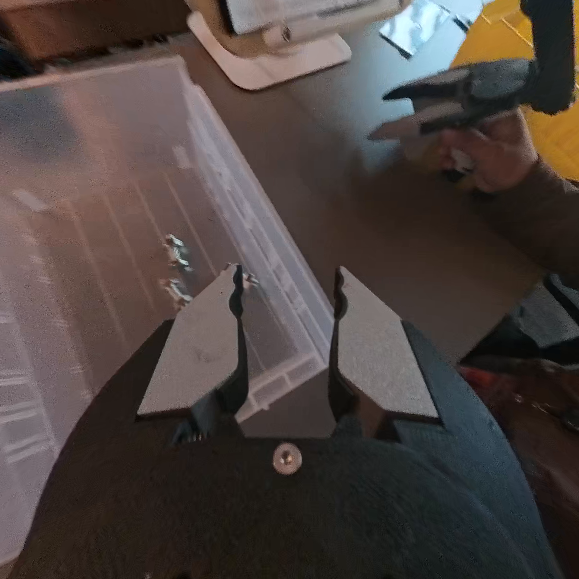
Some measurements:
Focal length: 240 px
depth difference (pixel (264, 329) farther than pixel (427, 395)):
19.2 cm.
pixel (349, 246) or pixel (425, 7) farther away:
Pixel (425, 7).
which nearer pixel (151, 5) or pixel (54, 240):
Pixel (54, 240).
depth of pixel (495, 99):
25.0 cm.
true distance pixel (151, 5) to pixel (349, 246):
47.6 cm.
point-to-point distance pixel (427, 395)–pixel (54, 240):
34.1 cm.
